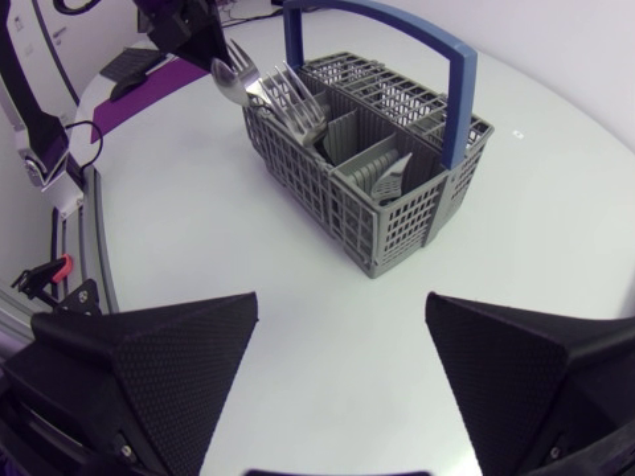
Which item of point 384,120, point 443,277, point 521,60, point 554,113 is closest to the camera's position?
point 384,120

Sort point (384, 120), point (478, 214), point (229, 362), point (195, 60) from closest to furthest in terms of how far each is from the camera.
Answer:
1. point (229, 362)
2. point (195, 60)
3. point (384, 120)
4. point (478, 214)

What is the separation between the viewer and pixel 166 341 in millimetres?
56

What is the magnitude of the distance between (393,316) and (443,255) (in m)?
0.086

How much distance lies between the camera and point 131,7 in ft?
3.297

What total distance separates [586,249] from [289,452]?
40.4cm

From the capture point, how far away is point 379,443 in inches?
8.15

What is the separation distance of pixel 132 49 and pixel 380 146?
1.219 m

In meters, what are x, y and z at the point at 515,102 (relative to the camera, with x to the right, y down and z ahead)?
(0.369, -0.255, 0.434)

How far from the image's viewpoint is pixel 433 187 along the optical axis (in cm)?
21.4

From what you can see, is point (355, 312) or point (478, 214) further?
point (478, 214)

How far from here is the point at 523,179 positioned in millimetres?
336

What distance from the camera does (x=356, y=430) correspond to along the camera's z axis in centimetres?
21.6

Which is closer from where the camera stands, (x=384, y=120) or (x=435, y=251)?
(x=384, y=120)

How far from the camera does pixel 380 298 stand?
0.280 meters

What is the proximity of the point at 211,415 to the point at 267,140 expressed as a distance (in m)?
0.273

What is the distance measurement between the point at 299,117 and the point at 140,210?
28.5 centimetres

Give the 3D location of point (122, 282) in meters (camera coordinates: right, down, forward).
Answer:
(-0.250, 0.059, 0.322)

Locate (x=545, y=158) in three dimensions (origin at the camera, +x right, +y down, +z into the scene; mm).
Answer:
(348, -120, 352)

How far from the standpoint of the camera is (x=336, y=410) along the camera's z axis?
0.229 meters

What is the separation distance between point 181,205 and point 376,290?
0.275 m

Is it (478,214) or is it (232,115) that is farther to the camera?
(232,115)

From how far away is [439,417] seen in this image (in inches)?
8.30
